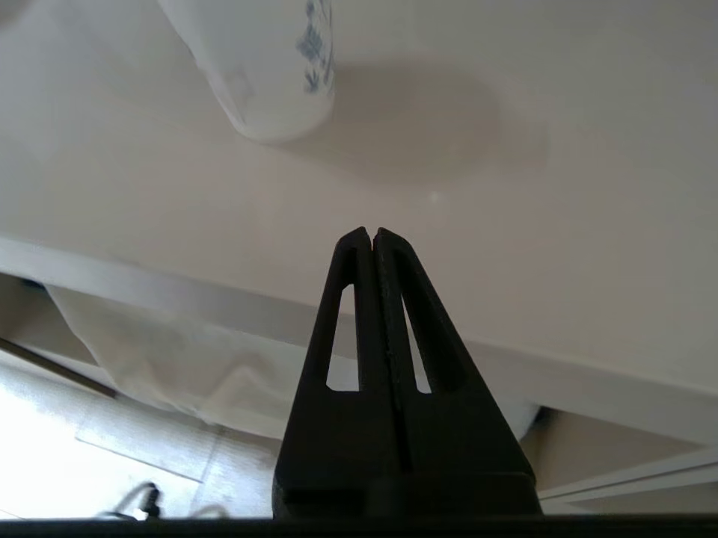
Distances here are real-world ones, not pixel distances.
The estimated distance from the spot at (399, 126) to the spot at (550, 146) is 7.0cm.
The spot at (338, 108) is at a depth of 24.7cm.
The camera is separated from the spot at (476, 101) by 23.9cm.
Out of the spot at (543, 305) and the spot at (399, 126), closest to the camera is the spot at (543, 305).
